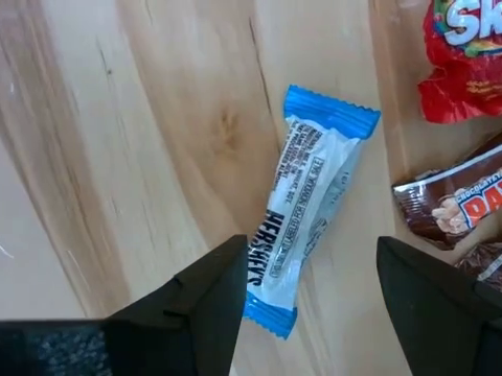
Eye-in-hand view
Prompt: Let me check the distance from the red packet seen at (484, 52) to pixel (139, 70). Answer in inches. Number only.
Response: 4.6

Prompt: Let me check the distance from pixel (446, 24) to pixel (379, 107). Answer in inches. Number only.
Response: 1.4

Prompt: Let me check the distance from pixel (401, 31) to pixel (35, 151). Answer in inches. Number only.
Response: 5.4

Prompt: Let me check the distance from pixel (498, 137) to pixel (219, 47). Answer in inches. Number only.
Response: 4.8

